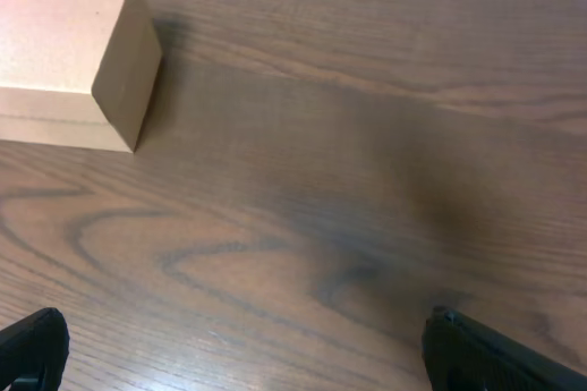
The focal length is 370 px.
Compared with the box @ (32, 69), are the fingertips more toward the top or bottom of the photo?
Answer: The fingertips are closer to the bottom edge than the box @ (32, 69).
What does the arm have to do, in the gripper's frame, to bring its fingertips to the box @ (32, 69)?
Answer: Shift 16.6 cm left, 4.7 cm up and 23.2 cm forward.
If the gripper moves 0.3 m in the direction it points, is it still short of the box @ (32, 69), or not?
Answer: No
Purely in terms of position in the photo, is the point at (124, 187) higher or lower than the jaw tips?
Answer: In the photo, the point at (124, 187) appears higher than the jaw tips.
